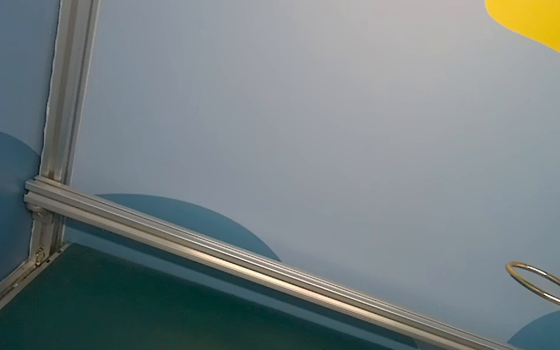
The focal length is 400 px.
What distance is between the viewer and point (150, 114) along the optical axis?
572mm

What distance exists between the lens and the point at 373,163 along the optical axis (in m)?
0.578

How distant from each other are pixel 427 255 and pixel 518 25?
319mm

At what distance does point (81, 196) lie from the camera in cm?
56.9

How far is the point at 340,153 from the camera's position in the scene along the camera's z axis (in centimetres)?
57.6

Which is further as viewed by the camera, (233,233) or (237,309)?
(233,233)

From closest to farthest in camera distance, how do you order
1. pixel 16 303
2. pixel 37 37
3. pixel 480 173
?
pixel 16 303 → pixel 37 37 → pixel 480 173

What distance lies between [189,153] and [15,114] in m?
0.214

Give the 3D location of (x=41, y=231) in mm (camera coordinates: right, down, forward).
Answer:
(-343, 79, 577)

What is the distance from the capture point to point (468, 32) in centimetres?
52.3

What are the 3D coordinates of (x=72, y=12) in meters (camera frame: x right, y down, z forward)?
(-0.260, -0.187, 0.522)

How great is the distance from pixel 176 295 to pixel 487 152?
476 mm

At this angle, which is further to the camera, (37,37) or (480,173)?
(480,173)

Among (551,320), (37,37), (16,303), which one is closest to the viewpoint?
(16,303)

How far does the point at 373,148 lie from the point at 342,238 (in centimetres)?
14.0

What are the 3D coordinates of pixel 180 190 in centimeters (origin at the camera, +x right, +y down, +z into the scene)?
(-14.9, 2.6, 60.3)

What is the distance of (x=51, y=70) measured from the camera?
1.777ft

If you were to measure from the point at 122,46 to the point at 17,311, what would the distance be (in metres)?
0.327

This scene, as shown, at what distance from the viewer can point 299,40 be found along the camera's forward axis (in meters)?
0.534

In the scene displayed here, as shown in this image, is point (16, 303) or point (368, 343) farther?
point (368, 343)

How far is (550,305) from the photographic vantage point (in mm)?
635

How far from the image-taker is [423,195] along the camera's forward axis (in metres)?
0.589

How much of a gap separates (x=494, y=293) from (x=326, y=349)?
0.974 feet
